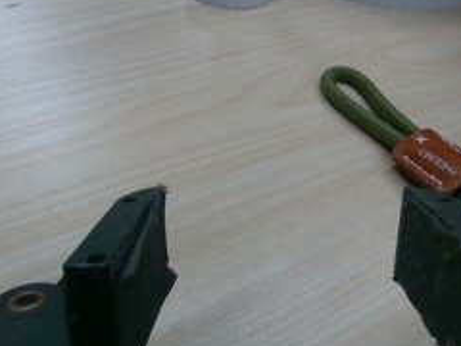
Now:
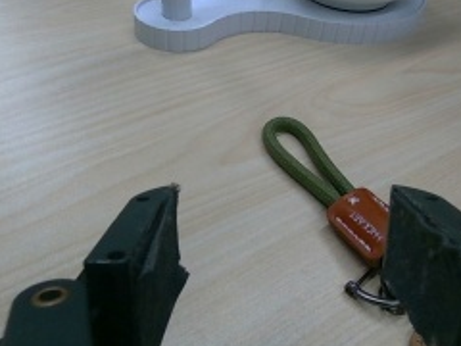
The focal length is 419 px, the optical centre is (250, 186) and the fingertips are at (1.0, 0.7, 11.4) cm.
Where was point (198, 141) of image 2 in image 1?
[255, 85]
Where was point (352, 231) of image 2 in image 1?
[421, 168]
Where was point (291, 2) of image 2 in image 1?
out of view
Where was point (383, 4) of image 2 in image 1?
out of view
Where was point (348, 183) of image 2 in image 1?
[414, 126]
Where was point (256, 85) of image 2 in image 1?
[311, 41]
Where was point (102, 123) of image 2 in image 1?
[157, 65]
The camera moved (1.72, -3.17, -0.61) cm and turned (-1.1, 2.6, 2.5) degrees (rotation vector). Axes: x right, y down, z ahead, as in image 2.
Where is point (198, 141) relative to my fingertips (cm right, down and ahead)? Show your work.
Match in image 1: (255, 85)
Lens distortion: small
Corrected for the turn = (255, 85) rotated by (1.1, -2.6, -2.5) degrees = (231, 77)
Disparity in y = 77 - 141 = -64 px
Pixels from centre = 77 - 186 = -109 px
Depth = (focal length * move down - pixels from centre * move ahead) / disparity = (419 * (-3.17) - (-109) * (-0.61)) / (-64) = (-1328.23 - 66.49) / (-64) = -1394.72 / (-64) = 21.8 cm
Right of the camera = (x - centre x) * depth / focal length = (198 - 250) * 21.8 / 419 = -2.7 cm
Down from the camera = (y - centre y) * depth / focal length = (141 - 186) * 21.8 / 419 = -2.3 cm
Offset = (right, down, depth) - fingertips = (-2.7, -2.3, 21.8) - (1.0, 0.7, 11.4) = (-3.7, -3.0, 10.4) cm
Between the fingers? no
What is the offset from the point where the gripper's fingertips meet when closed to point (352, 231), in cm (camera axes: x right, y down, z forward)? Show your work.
Match in image 1: (421, 168)
Lens distortion: small
Corrected for the turn = (421, 168) rotated by (1.1, -2.6, -2.5) degrees = (398, 153)
Disparity in y = 153 - 231 = -78 px
Pixels from centre = 153 - 186 = -33 px
Depth = (focal length * move down - pixels from centre * move ahead) / disparity = (419 * (-3.17) - (-33) * (-0.61)) / (-78) = (-1328.23 - 20.13) / (-78) = -1348.36 / (-78) = 17.3 cm
Right of the camera = (x - centre x) * depth / focal length = (352 - 250) * 17.3 / 419 = 4.2 cm
Down from the camera = (y - centre y) * depth / focal length = (231 - 186) * 17.3 / 419 = 1.9 cm
Offset = (right, down, depth) - fingertips = (4.2, 1.9, 17.3) - (1.0, 0.7, 11.4) = (3.2, 1.2, 5.9) cm
Between the fingers? no
